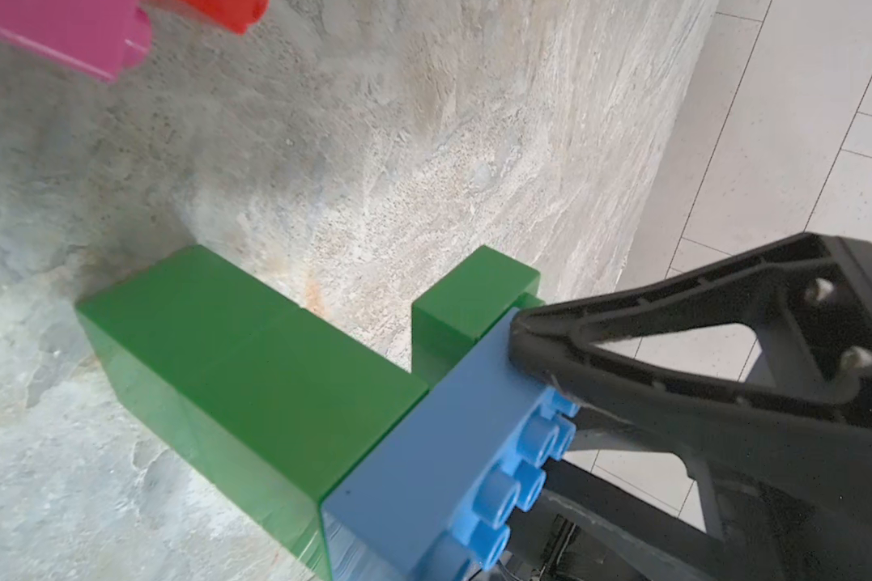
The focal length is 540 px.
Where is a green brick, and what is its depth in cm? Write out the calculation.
Pixel: (487, 284)
Edges: (412, 350), (523, 264)
Size in pixels = √((523 − 412)² + (350 − 264)²) = 140 px
Real size ≈ 3.7 cm
Distance = focal length × real size ÷ size in pixels = 540 × 3.7 ÷ 140 = 14.3 cm
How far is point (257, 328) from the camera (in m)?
0.120
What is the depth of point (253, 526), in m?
0.199
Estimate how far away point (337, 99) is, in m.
0.157
